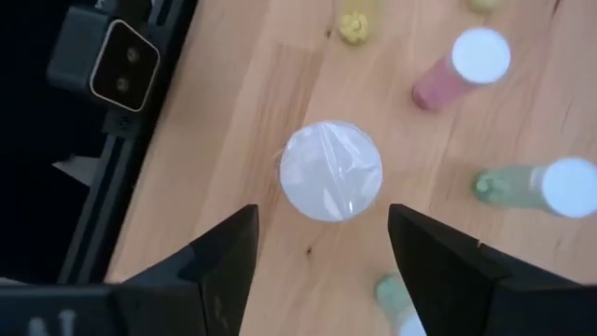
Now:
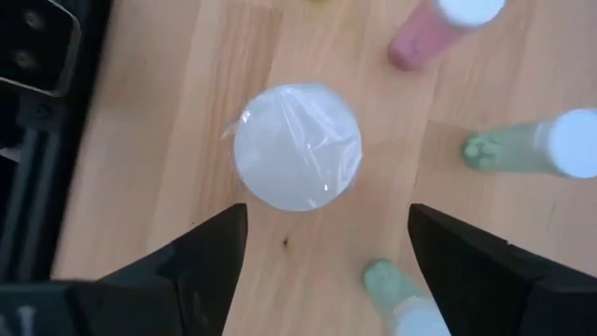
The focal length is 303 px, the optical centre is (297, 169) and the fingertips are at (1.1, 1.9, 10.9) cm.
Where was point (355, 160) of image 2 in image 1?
[376, 184]
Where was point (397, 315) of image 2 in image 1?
[399, 323]
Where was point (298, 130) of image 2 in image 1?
[332, 156]
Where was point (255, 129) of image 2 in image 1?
[299, 153]
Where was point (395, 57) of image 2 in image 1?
[418, 98]
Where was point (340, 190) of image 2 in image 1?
[362, 208]
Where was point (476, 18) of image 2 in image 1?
[483, 77]
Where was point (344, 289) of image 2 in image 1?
[357, 298]
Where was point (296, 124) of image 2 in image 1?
[330, 151]
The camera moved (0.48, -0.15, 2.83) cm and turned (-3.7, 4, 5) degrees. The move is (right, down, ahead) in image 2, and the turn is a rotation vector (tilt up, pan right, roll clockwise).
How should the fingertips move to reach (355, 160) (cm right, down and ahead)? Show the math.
Same point in image 1: (376, 184)
Lens distortion: small
Corrected for the turn = (376, 184) rotated by (3.7, -4, -5) degrees = (354, 158)
Disparity in y = 158 − 160 = -2 px, too small to triangulate
Estimated depth ≈ 10.6 cm
Right of the camera = (x − centre x) × depth ÷ focal length = (355 − 297) × 10.6 ÷ 303 = 2.0 cm
Down from the camera = (y − centre y) × depth ÷ focal length = (160 − 169) × 10.6 ÷ 303 = -0.3 cm
From the fingertips = (right, down, depth) − fingertips = (2.0, -0.3, 10.6) − (1.1, 1.9, 10.9) = (0.9, -2.2, -0.3) cm
Between the fingers? no
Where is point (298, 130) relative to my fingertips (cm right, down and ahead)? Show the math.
Same point in image 1: (332, 156)
Lens distortion: small
Corrected for the turn = (332, 156) rotated by (3.7, -4, -5) degrees = (309, 134)
Disparity in x = 309 − 298 = 11 px
Pixels from centre = 309 − 297 = 12 px
Depth = (focal length × move right − pixels from centre × move ahead) ÷ disparity = (303 × 0.48 − 12 × 2.83) ÷ 11 = (145.44 − 33.96) ÷ 11 = 111.48 ÷ 11 = 10.1 cm
Right of the camera = (x − centre x) × depth ÷ focal length = (298 − 297) × 10.1 ÷ 303 = 0.0 cm
Down from the camera = (y − centre y) × depth ÷ focal length = (130 − 169) × 10.1 ÷ 303 = -1.3 cm
From the fingertips = (right, down, depth) − fingertips = (0.0, -1.3, 10.1) − (1.1, 1.9, 10.9) = (-1.1, -3.2, -0.8) cm
Between the fingers? no
